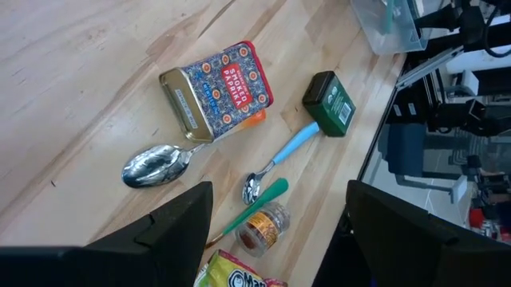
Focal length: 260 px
Looking through the wrist camera, the vertical separation between the gripper's forward line and the small spice jar at 259,232 is 11.9 cm down.
To point straight at the smoked paprika tin at 217,90, the robot's hand shifts in its camera picture up.
With respect to the fingers, the blue-handled spoon at 252,182 is located on the left.
The remaining forward travel before the fingers are even with the blue-handled spoon at 252,182 is 16.5 cm.
Relative to the gripper, the smoked paprika tin at 217,90 is on the left.
The arm's lateral step to align the jaws with the small spice jar at 259,232 is 0.8 cm to the left.
Distance from the claw tips to the green-handled spoon at 277,188 is estimated at 22.3 cm.
